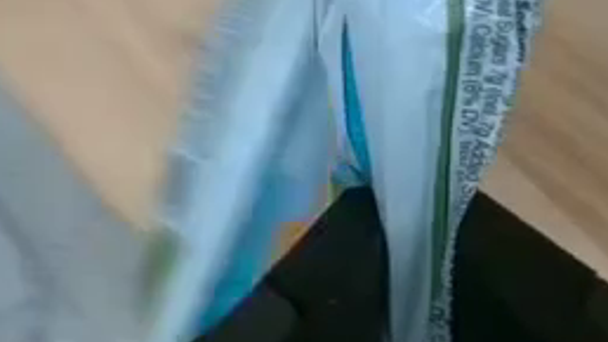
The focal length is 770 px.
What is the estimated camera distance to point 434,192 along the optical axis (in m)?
0.092

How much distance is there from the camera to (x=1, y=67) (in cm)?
20.3

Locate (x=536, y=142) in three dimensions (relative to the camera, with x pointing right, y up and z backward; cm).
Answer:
(4.9, 0.6, -15.8)

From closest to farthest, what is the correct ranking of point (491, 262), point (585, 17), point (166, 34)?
point (491, 262) → point (585, 17) → point (166, 34)

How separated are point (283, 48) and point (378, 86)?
0.192ft

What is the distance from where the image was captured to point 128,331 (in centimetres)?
19.8

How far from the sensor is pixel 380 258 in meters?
0.084

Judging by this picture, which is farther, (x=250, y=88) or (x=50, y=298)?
(x=50, y=298)

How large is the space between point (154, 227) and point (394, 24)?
0.115 m

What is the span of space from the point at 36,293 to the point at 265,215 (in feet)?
0.267

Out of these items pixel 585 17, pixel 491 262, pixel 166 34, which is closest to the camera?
pixel 491 262

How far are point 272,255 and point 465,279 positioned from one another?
8.0 cm

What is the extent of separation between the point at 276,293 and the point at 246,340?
0.41 inches

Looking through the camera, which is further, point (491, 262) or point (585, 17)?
point (585, 17)

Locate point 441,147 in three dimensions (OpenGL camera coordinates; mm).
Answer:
(17, 3, -92)

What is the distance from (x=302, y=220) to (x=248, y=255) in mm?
13

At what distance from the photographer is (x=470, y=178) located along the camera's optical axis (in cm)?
9.2

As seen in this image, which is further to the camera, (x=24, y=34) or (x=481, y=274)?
(x=24, y=34)

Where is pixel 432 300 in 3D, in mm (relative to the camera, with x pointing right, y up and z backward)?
(15, -15, -93)

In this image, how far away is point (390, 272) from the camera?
0.078 metres

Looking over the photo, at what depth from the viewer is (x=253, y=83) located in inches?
5.98

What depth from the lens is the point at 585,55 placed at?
0.152 m

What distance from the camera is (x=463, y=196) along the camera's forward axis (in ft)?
0.301
